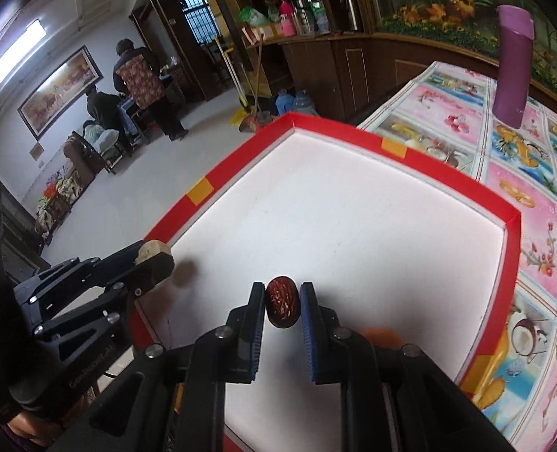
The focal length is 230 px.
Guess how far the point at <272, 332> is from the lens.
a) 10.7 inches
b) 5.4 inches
b
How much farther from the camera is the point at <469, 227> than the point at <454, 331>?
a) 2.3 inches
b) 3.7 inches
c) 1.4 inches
c
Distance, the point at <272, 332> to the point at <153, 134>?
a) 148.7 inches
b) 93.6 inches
a
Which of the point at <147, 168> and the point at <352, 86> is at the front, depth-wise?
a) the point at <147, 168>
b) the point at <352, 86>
b
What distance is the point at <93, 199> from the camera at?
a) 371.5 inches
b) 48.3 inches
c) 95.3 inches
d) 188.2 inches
c
